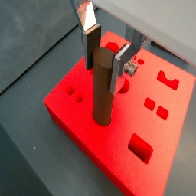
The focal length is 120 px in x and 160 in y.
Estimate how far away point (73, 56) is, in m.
0.37
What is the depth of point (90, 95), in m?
0.24
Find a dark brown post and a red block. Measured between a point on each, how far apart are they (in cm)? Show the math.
Dark brown post: pixel (102, 84), depth ~ 15.4 cm
Red block: pixel (89, 126), depth ~ 20.9 cm
Offset in the image plane ~ 5.4 cm
Depth offset = 20.9 - 15.4 = 5.5 cm
Distance = sqrt(offset in the image plane**2 + depth offset**2) = sqrt(5.4**2 + 5.5**2) = 7.7 cm
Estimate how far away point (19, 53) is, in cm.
32.8
